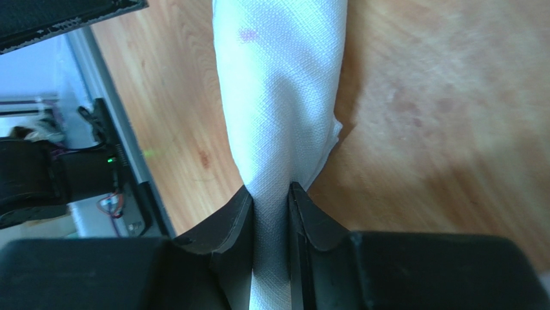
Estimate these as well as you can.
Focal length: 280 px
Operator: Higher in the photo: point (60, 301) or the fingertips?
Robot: the fingertips
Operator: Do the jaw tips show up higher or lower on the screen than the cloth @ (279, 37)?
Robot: lower
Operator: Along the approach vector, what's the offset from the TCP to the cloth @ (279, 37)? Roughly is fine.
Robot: 3 cm
